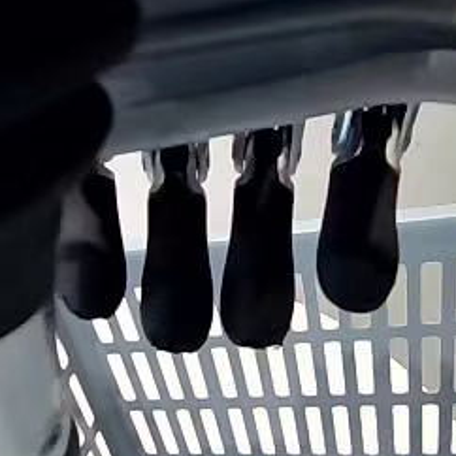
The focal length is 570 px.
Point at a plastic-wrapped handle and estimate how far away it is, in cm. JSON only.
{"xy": [259, 274], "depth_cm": 12.5}
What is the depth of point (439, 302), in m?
0.292
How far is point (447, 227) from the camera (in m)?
0.270
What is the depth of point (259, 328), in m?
0.127
